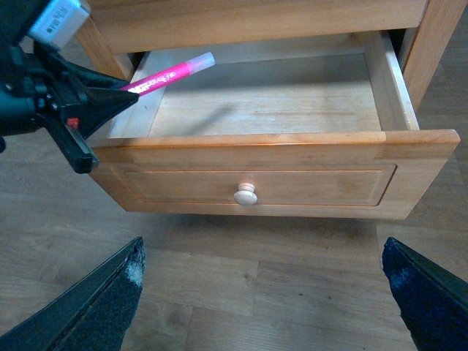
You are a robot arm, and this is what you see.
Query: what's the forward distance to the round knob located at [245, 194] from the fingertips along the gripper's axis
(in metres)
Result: 0.174 m
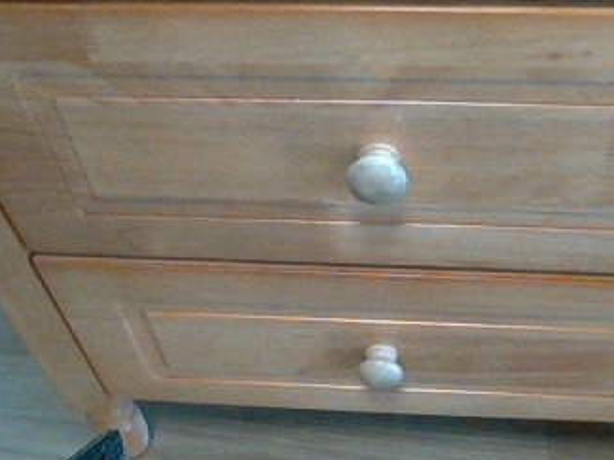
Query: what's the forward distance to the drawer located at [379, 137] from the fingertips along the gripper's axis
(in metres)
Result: 0.231 m
